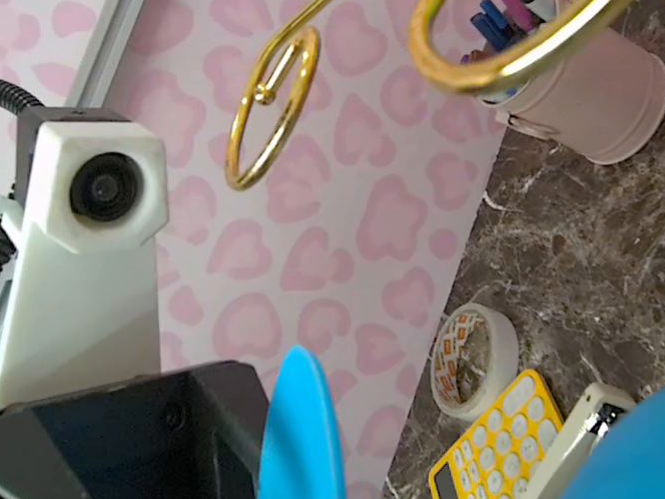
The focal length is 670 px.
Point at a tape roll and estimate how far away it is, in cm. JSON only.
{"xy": [474, 328], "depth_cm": 61.6}
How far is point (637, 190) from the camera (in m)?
0.51
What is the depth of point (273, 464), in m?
0.13
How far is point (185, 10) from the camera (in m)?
0.65
